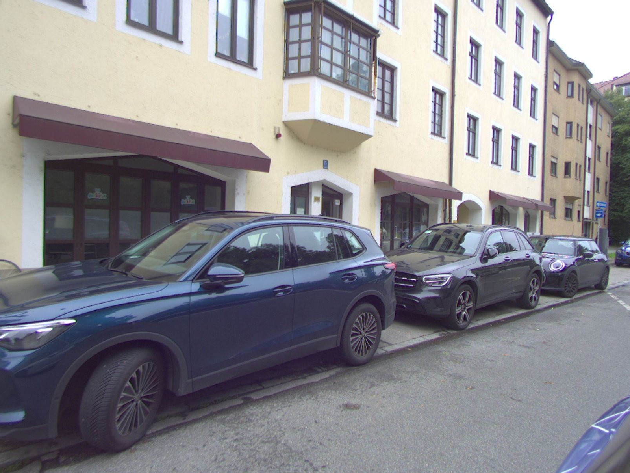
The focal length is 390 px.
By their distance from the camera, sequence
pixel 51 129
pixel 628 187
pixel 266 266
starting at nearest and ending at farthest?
pixel 266 266 < pixel 51 129 < pixel 628 187

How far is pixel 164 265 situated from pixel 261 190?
5736mm

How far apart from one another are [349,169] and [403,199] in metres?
4.57

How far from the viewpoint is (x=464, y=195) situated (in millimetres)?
17948

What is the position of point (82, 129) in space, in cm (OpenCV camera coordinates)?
(-384, -169, 620)

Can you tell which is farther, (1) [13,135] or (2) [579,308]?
(2) [579,308]

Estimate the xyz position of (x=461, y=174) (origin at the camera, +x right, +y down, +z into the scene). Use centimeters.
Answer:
(645, -265, 1774)

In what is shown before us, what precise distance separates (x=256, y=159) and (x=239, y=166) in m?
0.50

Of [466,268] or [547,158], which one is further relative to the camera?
[547,158]

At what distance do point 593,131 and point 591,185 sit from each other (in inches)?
182

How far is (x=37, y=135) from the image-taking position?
5760mm

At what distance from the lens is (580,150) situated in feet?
97.5

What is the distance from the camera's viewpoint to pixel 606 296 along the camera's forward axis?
9906 millimetres

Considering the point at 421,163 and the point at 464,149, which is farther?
the point at 464,149

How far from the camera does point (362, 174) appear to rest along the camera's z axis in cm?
1273

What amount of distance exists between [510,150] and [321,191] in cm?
1443

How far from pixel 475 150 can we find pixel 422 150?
517cm

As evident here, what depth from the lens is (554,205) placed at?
24469 millimetres

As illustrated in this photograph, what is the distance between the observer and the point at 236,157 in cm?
838

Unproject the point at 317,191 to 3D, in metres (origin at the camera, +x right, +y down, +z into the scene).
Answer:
(0.05, -1.30, 11.75)

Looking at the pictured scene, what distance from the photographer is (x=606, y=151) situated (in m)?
38.0

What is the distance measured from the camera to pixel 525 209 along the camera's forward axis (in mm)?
23438

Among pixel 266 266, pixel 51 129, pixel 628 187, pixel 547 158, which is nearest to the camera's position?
pixel 266 266
